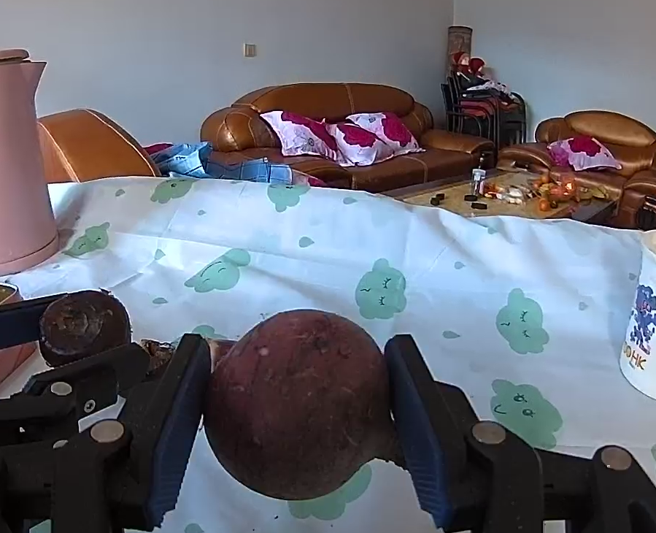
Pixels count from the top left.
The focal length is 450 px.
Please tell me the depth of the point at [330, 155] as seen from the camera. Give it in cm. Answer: Roughly 250.9 centimeters.
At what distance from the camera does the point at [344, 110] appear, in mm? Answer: It's 3040 millimeters away.
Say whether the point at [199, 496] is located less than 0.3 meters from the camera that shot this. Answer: yes
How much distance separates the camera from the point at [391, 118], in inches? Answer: The depth is 122.3 inches.
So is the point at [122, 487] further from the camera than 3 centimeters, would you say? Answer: yes
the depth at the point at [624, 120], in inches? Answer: 116.8 inches or so.
